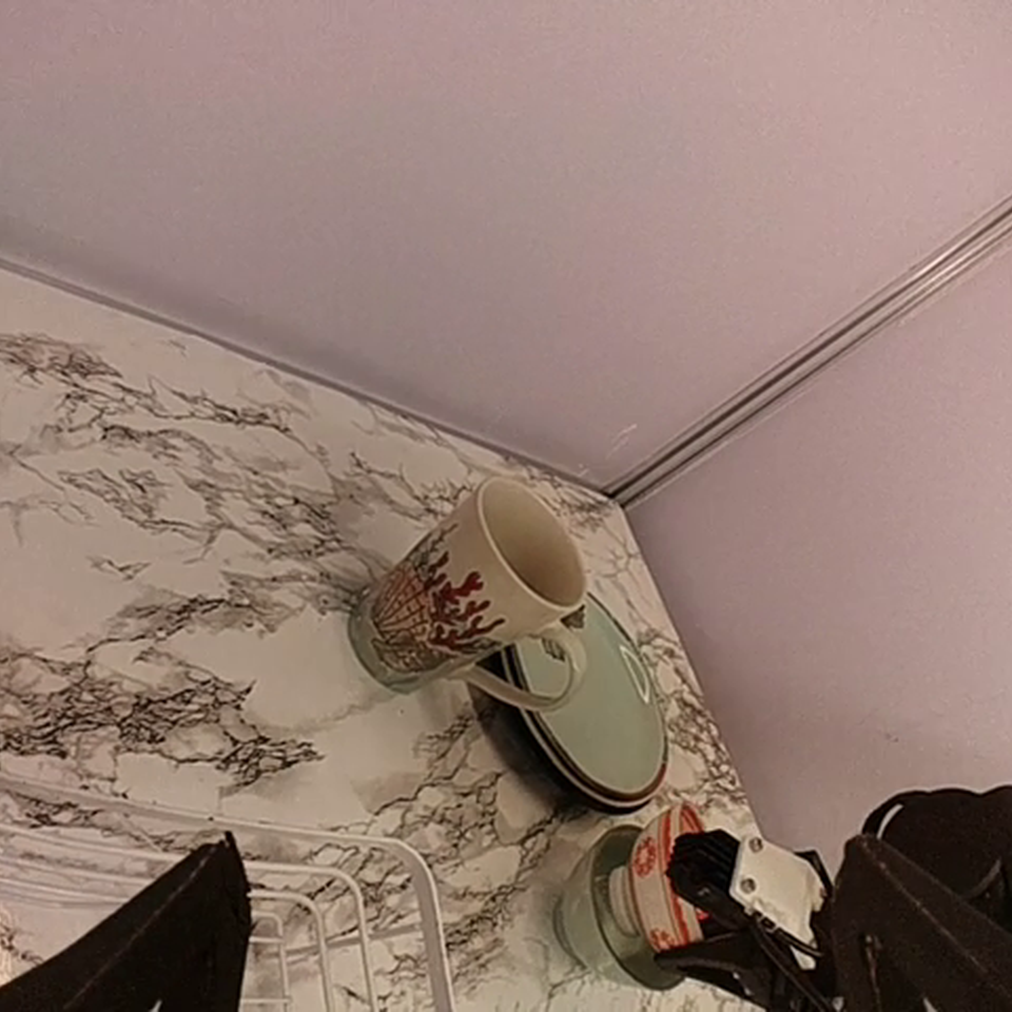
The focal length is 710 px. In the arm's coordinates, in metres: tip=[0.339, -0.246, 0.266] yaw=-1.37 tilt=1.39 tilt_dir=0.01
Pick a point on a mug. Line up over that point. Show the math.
Mug: at (492, 578)
Spot straight below the gripper: (77, 987)
Error right in the picture ≈ 0.106 m
Error up in the picture ≈ 0.237 m
Picture right, in the arm's axes = (cos(yaw), sin(yaw)) = (cos(-1.37), sin(-1.37)) = (0.199, -0.980)
Picture up, in the arm's axes = (-sin(yaw), cos(yaw)) = (0.980, 0.199)
Move = error right × picture right + error up × picture up = 0.106 × (0.199, -0.980) + 0.237 × (0.980, 0.199) = (0.253, -0.057) m
Goal = tip + move = (0.339, -0.246) + (0.253, -0.057) = (0.592, -0.303) m
Length of the move = √(0.253² + (-0.057)²) = 0.259 m
Lined up before moving (within 0.02 m)? 0.259 ≥ 0.02, so no
